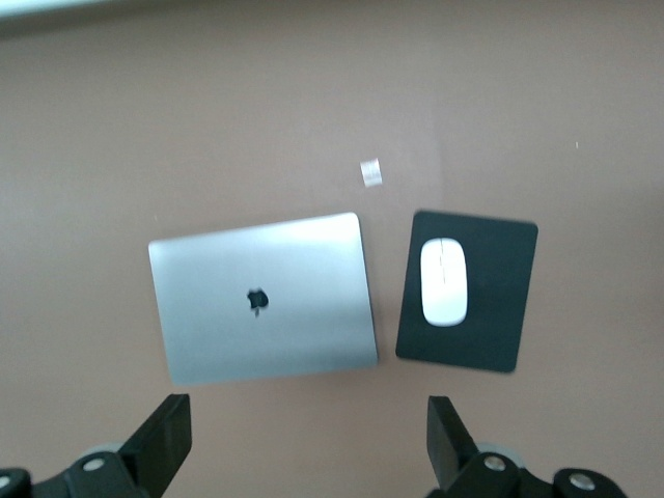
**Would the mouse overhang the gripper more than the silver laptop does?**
No.

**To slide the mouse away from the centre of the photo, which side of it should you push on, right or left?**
Left.

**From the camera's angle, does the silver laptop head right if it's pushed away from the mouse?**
No.

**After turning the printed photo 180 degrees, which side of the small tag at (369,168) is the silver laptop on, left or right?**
Right.

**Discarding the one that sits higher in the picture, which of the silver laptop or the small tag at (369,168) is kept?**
The silver laptop.

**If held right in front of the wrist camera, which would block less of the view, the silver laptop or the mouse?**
The mouse.

